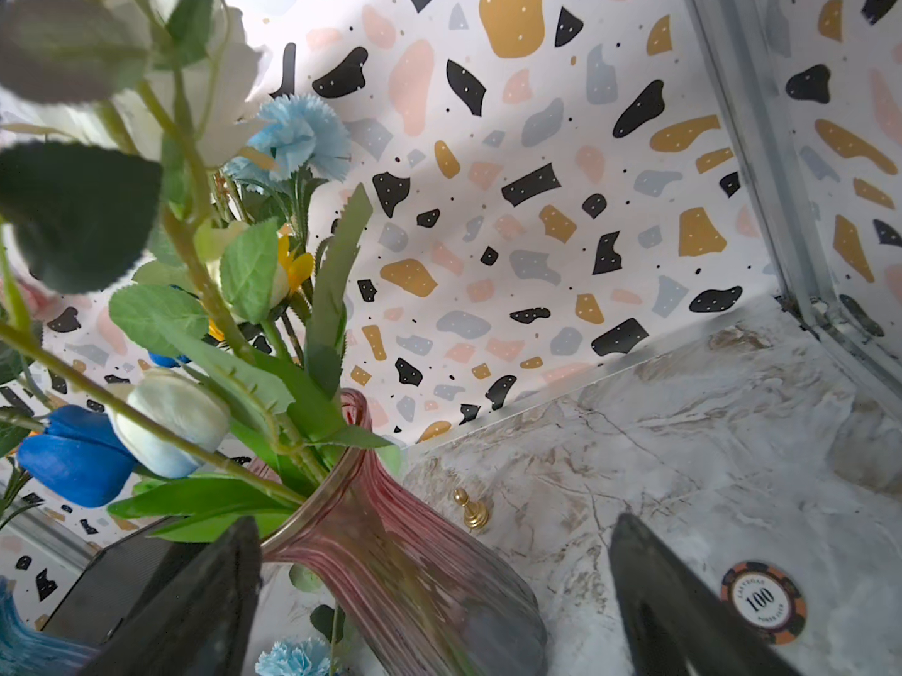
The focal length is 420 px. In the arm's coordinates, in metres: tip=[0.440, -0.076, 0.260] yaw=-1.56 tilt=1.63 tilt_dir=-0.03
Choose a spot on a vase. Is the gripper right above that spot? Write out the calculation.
Vase: at (439, 606)
Spot straight below the gripper: below the image
Error right in the image ≈ -0.084 m
Error up in the image ≈ 0.089 m
Image right, in the arm's axes = (cos(yaw), sin(yaw)) = (cos(-1.56), sin(-1.56)) = (0.011, -1.000)
Image up, in the arm's axes = (-sin(yaw), cos(yaw)) = (1.000, 0.011)
Move = error right * image right + error up * image up = -0.084 * (0.011, -1.000) + 0.089 * (1.000, 0.011) = (0.088, 0.085) m
New position = tip + move = (0.440, -0.076) + (0.088, 0.085) = (0.528, 0.009) m
Distance to move = sqrt(0.088^2 + 0.085^2) = 0.122 m
Lined up (within 0.02 m)? 0.122 >= 0.02, so no
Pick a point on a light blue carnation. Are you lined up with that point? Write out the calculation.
Light blue carnation: at (304, 134)
Spot straight below the gripper: below the image
Error right in the image ≈ -0.024 m
Error up in the image ≈ 0.175 m
Image right, in the arm's axes = (cos(yaw), sin(yaw)) = (cos(-1.56), sin(-1.56)) = (0.011, -1.000)
Image up, in the arm's axes = (-sin(yaw), cos(yaw)) = (1.000, 0.011)
Move = error right * image right + error up * image up = -0.024 * (0.011, -1.000) + 0.175 * (1.000, 0.011) = (0.175, 0.026) m
New position = tip + move = (0.440, -0.076) + (0.175, 0.026) = (0.615, -0.050) m
Distance to move = sqrt(0.175^2 + 0.026^2) = 0.177 m
Lined up (within 0.02 m)? 0.177 >= 0.02, so no
